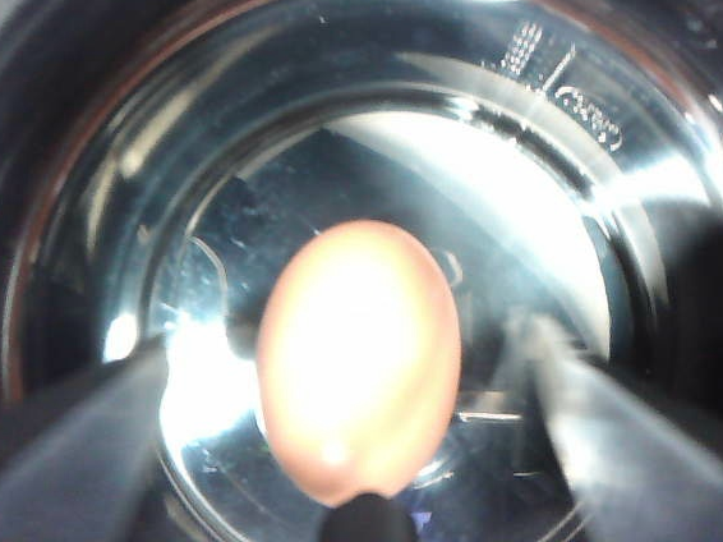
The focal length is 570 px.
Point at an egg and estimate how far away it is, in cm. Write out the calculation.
Position in the image: (359, 357)
Endpoints: (257, 368), (461, 357)
Size in pixels = sqrt((461 - 257)^2 + (368 - 357)^2) = 204 px
Actual size: about 3.9 cm
Distance from the camera = focal length * actual size / size in pixels = 570 * 3.9 / 204 = 10.9 cm
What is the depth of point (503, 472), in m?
0.162
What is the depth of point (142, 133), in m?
0.136
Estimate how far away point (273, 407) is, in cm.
10.7
